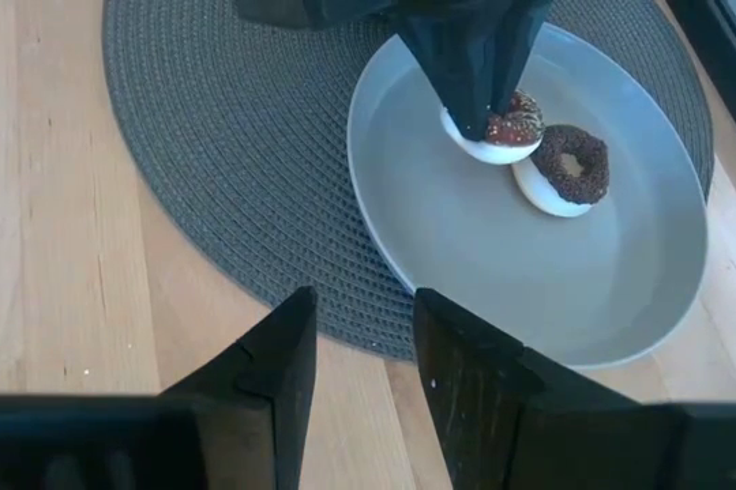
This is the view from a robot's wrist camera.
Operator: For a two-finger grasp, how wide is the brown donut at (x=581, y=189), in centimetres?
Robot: 3.8 centimetres.
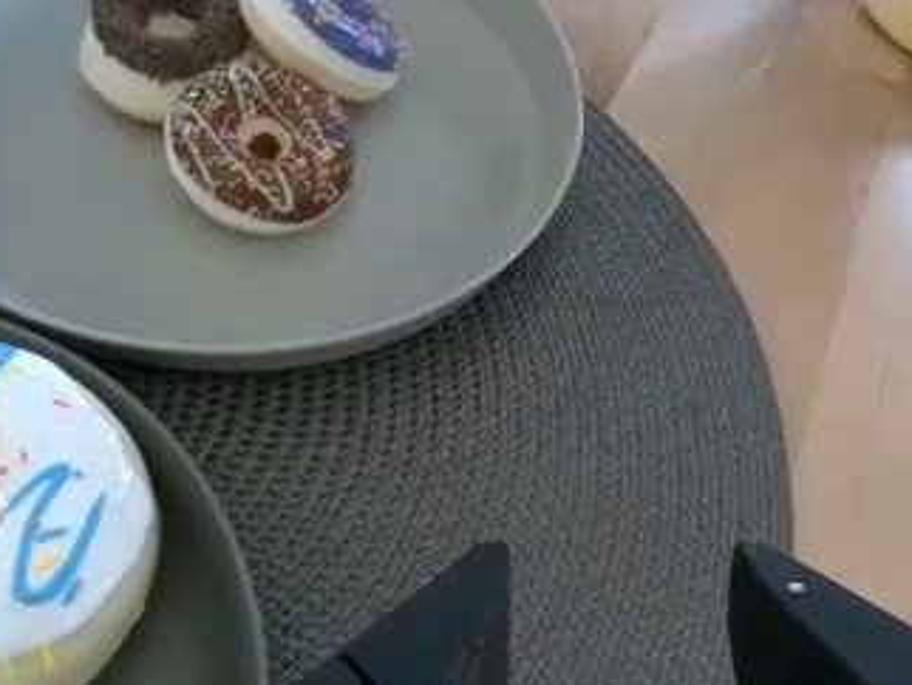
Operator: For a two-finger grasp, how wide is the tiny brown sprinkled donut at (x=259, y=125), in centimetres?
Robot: 4.7 centimetres.
